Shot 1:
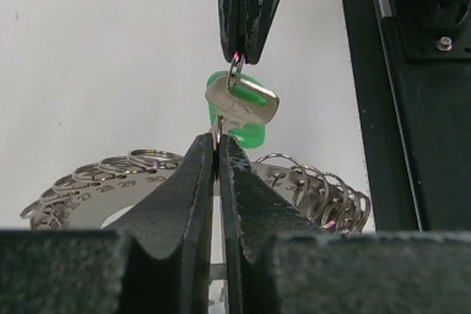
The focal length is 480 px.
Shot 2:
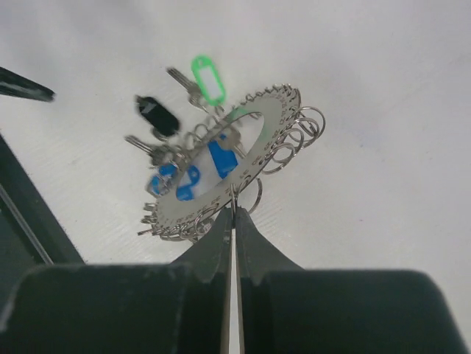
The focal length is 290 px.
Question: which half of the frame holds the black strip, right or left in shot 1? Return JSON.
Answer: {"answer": "right"}

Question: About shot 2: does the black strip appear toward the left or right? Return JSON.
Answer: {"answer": "left"}

